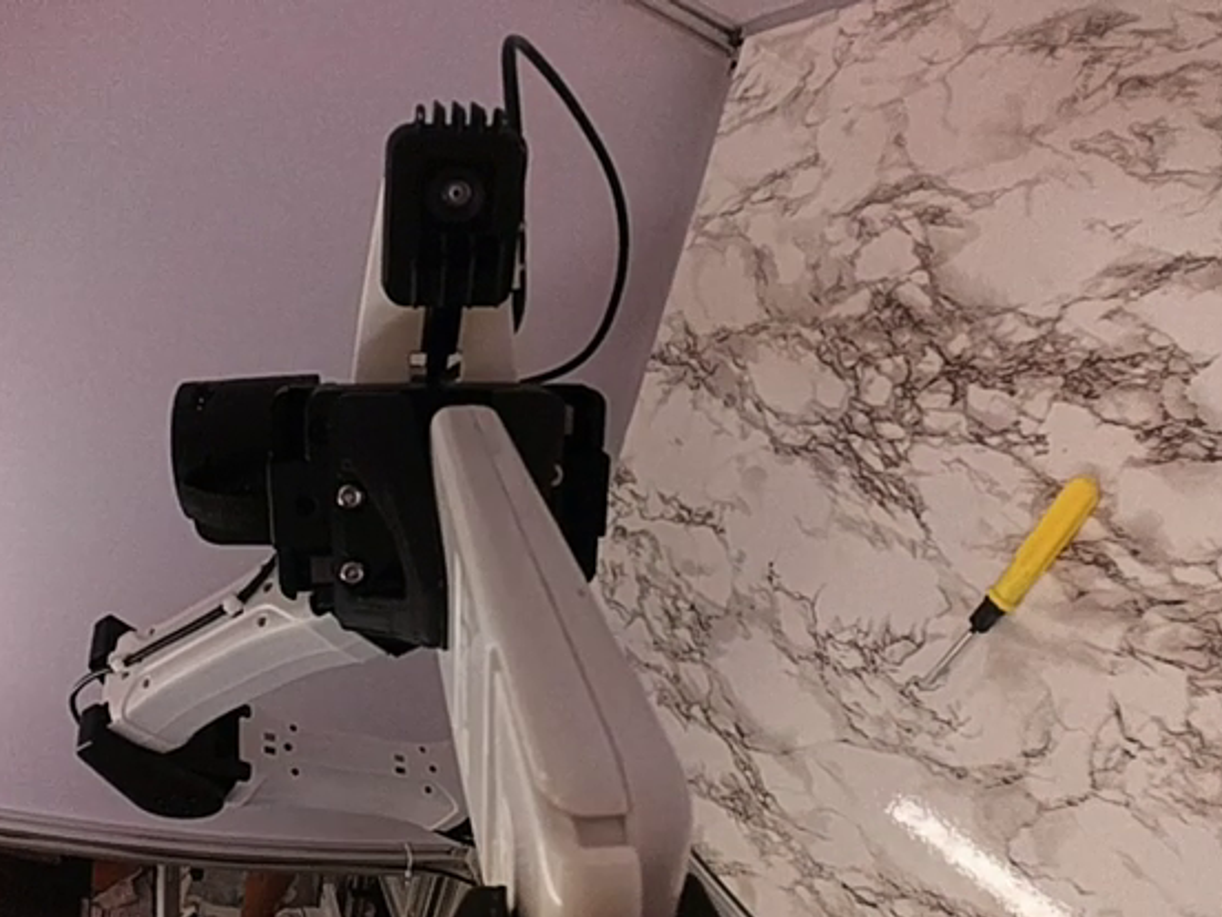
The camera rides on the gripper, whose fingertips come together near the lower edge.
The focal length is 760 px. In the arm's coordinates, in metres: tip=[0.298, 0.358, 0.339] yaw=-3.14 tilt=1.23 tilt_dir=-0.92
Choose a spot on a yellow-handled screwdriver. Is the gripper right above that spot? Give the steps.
Yellow-handled screwdriver: at (1072, 508)
Spot straight below the gripper: (1195, 778)
Error right in the image ≈ -0.034 m
Error up in the image ≈ 0.141 m
Image right, in the arm's axes = (cos(yaw), sin(yaw)) = (cos(-3.14), sin(-3.14)) = (-1.000, -0.002)
Image up, in the arm's axes = (-sin(yaw), cos(yaw)) = (0.002, -1.000)
Move = error right · image right + error up · image up = -0.034 · (-1.000, -0.002) + 0.141 · (0.002, -1.000) = (0.034, -0.141) m
Goal = tip + move = (0.298, 0.358) + (0.034, -0.141) = (0.332, 0.217) m
Distance to move = √(0.034² + (-0.141)²) = 0.145 m
Lined up (within 0.02 m)? 0.145 ≥ 0.02, so no
